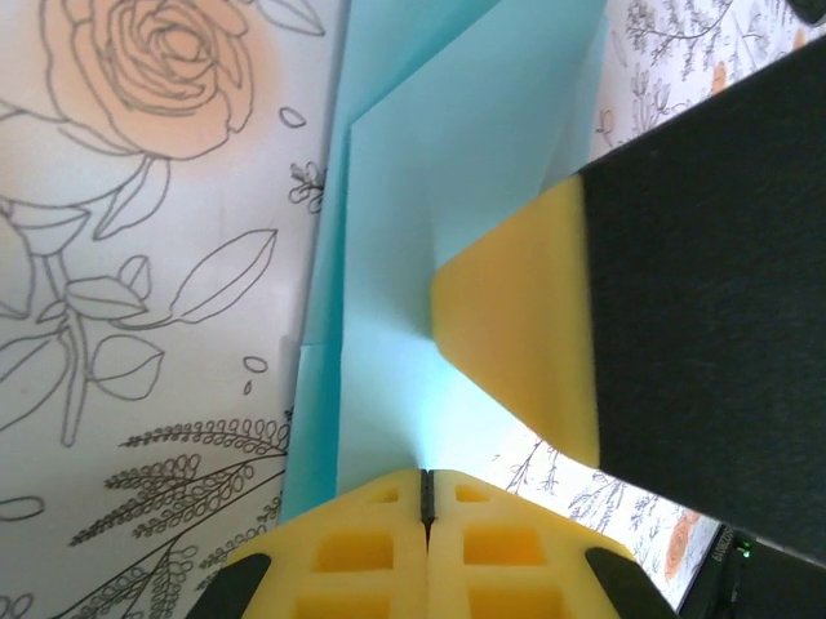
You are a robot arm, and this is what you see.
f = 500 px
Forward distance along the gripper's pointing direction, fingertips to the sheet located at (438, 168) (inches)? 1.5 in ahead.
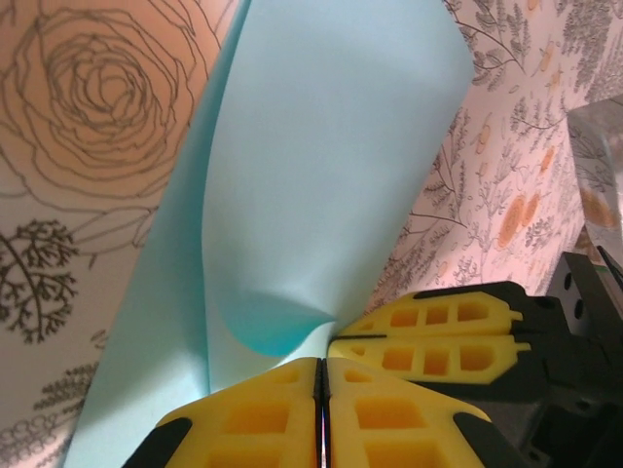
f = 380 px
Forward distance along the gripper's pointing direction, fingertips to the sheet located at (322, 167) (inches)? 1.4 in ahead.
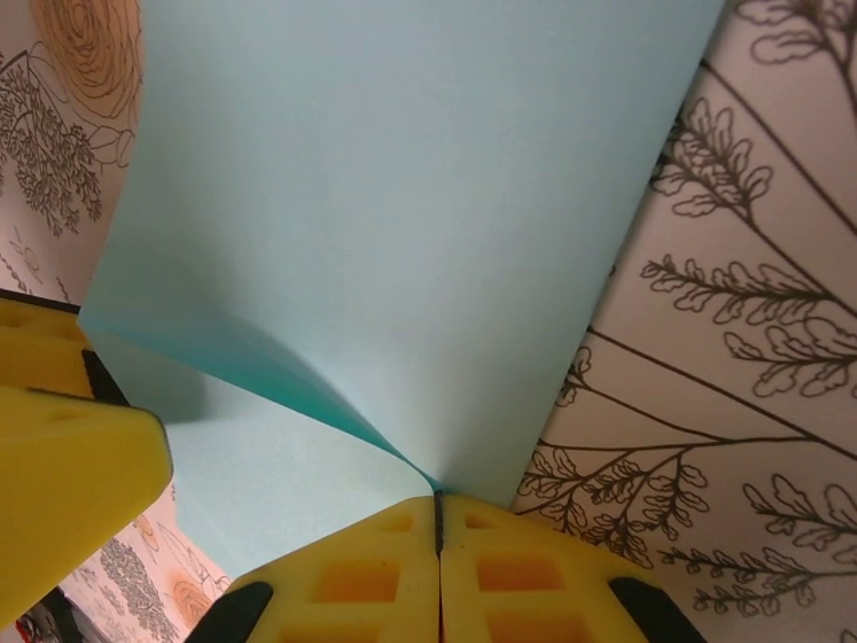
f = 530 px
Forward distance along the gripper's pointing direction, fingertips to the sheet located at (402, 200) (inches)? 0.3 in ahead.
